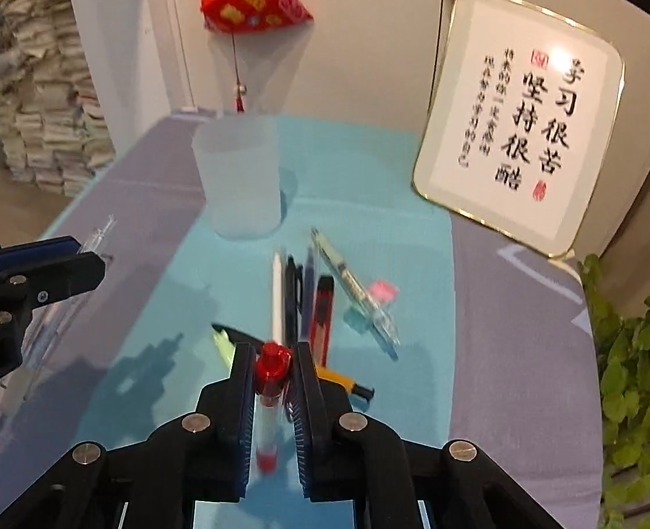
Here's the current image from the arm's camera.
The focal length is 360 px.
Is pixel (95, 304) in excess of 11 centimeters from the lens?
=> Yes.
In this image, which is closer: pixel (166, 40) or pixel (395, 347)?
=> Pretty sure it's pixel (395, 347).
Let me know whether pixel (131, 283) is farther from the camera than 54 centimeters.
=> No.
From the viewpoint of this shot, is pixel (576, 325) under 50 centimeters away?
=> Yes.
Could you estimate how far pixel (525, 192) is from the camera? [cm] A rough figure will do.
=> About 32 centimeters.
